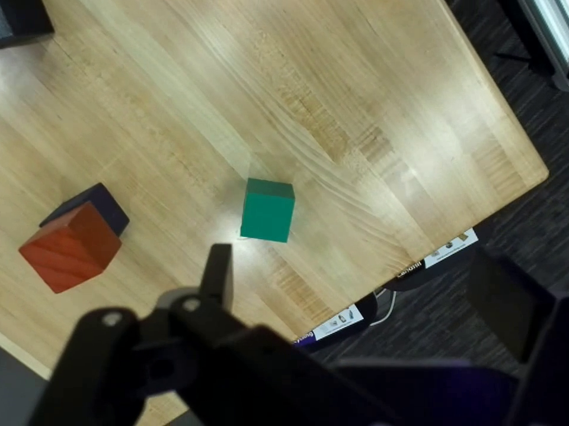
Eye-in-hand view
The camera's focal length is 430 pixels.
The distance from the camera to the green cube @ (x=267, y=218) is 391 millimeters.
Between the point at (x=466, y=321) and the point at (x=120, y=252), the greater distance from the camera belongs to the point at (x=466, y=321).
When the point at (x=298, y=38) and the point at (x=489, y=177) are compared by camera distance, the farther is the point at (x=489, y=177).
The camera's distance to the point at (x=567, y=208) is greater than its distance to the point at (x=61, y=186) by 1118 millimeters.
